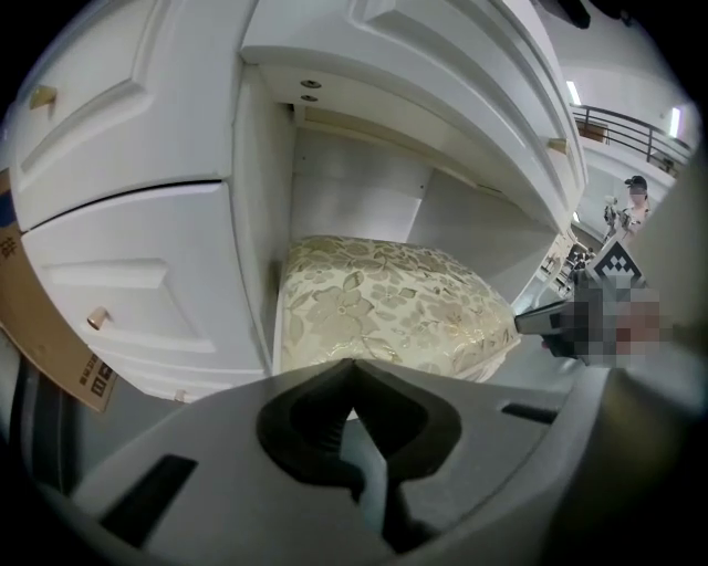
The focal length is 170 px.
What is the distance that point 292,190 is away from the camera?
0.574 m

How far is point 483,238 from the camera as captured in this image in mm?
457

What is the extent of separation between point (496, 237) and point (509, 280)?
13.8 centimetres

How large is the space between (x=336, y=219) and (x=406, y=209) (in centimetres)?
33.3

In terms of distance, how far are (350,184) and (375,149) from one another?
0.168m

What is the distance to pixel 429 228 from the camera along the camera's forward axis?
690mm

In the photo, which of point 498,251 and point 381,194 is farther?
point 381,194

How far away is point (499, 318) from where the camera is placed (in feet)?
0.612

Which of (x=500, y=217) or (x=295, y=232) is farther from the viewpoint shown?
(x=295, y=232)

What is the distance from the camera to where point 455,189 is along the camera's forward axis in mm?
544

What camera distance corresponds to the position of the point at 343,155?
0.532 meters

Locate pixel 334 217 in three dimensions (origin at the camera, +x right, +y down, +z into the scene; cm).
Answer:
(-8.1, -27.1, 68.3)

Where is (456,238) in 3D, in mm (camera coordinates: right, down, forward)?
(389, -161, 566)

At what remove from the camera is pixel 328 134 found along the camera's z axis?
1.546ft

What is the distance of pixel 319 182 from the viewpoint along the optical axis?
0.579m

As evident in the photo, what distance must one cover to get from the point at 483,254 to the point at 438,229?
23.3cm

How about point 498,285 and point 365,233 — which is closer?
point 498,285

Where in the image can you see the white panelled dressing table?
[133,222]
